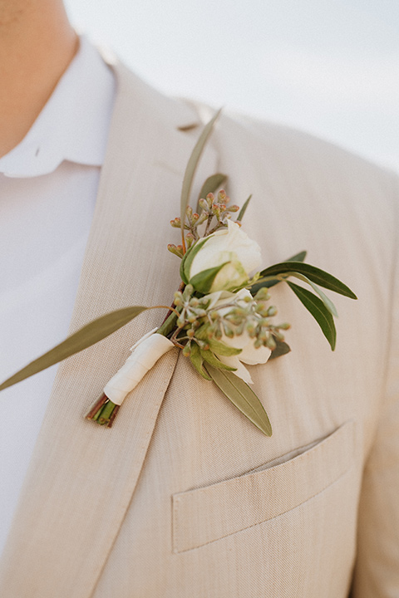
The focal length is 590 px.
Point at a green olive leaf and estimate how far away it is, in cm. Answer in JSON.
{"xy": [241, 397], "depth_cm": 30.3}
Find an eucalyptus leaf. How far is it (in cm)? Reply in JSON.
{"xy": [194, 169], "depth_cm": 31.4}
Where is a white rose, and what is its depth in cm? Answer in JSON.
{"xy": [239, 340], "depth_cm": 25.9}
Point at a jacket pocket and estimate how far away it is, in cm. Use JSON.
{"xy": [260, 491], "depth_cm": 31.4}
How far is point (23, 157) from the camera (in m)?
0.389
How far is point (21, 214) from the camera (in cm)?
38.7
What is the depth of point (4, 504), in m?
0.306
